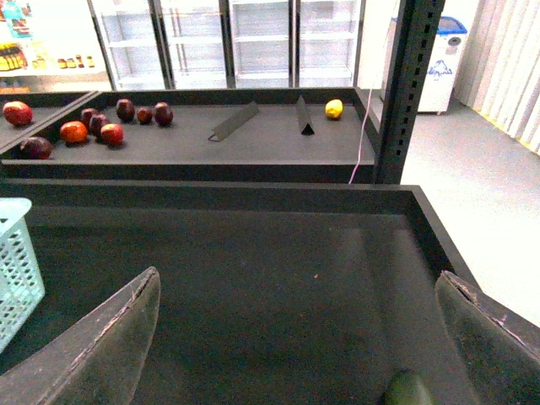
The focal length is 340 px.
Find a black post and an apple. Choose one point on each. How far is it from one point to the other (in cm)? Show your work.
Black post: at (418, 17), depth ≈ 59.5 cm
Apple: at (18, 113), depth ≈ 135.8 cm
Difference across the image ≈ 129.5 cm
Depth difference = 135.8 - 59.5 = 76.3 cm
Straight-line distance = √(difference across the image² + depth difference²) = √(129.5² + 76.3²) = 150.3 cm
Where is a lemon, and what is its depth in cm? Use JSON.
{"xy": [334, 105], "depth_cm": 132.7}
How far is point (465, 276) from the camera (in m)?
0.54
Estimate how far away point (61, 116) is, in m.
1.26
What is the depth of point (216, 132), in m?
1.20
